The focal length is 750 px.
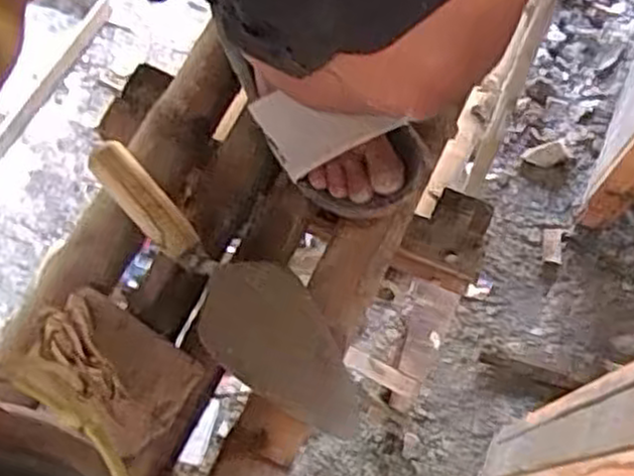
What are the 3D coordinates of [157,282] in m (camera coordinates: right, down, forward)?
(-0.129, 0.036, 0.615)

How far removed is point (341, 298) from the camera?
1.987 feet

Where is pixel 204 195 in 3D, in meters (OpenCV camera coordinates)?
(-0.096, -0.036, 0.642)

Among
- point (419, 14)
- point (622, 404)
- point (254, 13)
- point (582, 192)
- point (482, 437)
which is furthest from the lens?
point (582, 192)

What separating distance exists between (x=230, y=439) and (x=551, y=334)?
1.93 meters

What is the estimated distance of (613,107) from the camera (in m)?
2.50

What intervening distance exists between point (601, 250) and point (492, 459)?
2.797ft

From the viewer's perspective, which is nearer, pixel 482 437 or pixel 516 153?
pixel 482 437

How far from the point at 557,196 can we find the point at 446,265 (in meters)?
1.95

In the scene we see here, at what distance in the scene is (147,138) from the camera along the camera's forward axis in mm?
650

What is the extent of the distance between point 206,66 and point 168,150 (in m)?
0.09

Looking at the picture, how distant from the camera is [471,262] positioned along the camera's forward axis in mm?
682

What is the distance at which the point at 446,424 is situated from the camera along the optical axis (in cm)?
223.2

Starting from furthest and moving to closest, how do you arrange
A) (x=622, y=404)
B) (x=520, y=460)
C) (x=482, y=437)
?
(x=482, y=437), (x=520, y=460), (x=622, y=404)

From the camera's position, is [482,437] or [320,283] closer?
[320,283]

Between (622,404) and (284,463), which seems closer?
(284,463)

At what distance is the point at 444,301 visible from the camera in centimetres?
91.1

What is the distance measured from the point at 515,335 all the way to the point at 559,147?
0.66 meters

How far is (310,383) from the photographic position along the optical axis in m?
0.58

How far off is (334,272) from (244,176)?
11.6 cm

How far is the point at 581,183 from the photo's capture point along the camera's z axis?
2487 mm

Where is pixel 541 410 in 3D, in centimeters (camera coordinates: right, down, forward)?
(49.9, 38.4, 165.2)

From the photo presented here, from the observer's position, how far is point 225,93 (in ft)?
2.25
